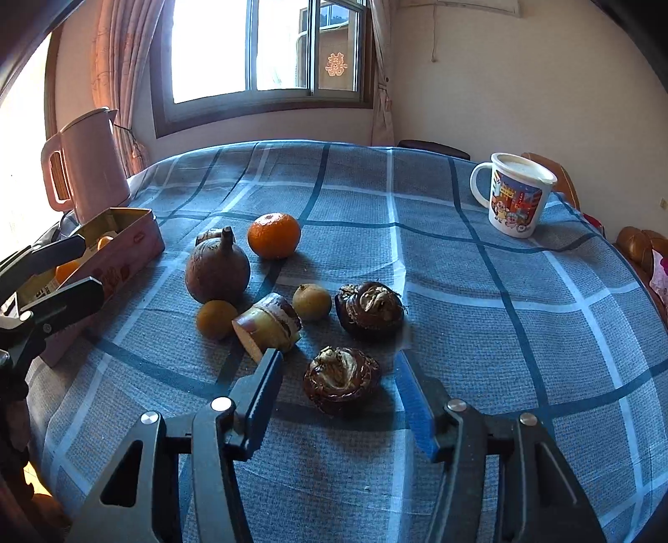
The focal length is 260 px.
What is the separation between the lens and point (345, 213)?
0.298m

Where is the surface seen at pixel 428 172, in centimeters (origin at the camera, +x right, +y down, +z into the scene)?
(14.4, -17.9, 35.3)

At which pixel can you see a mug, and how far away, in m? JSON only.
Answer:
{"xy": [514, 195], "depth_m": 0.249}

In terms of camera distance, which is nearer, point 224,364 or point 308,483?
point 308,483

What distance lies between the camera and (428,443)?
0.214 ft

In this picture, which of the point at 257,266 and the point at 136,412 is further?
the point at 257,266

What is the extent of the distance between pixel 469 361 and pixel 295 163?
0.371m

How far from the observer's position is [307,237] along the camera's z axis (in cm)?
25.9

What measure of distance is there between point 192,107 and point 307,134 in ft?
2.790

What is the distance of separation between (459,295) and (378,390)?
11.4 cm

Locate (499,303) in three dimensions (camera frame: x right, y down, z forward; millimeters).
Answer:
(142, 14, 191)

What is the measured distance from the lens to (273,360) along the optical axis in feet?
0.330

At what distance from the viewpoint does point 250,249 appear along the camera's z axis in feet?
0.794

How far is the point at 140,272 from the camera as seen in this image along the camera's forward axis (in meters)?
0.211

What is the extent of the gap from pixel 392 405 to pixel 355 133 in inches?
89.15

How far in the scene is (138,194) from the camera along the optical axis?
39.6 cm

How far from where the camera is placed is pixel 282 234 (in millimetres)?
210

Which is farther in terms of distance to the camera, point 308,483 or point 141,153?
point 141,153
